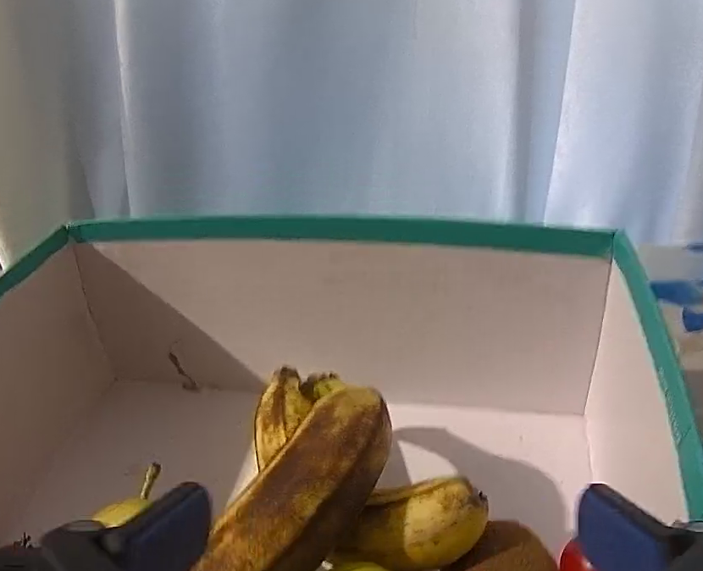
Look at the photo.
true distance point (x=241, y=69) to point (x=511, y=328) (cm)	29.0
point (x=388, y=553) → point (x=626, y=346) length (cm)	12.6
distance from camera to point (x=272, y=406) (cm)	28.8
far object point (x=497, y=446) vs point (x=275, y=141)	point (x=275, y=141)
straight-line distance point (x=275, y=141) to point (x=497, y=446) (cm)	30.0
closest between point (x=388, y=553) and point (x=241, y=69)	point (x=388, y=553)
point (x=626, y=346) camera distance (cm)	24.0
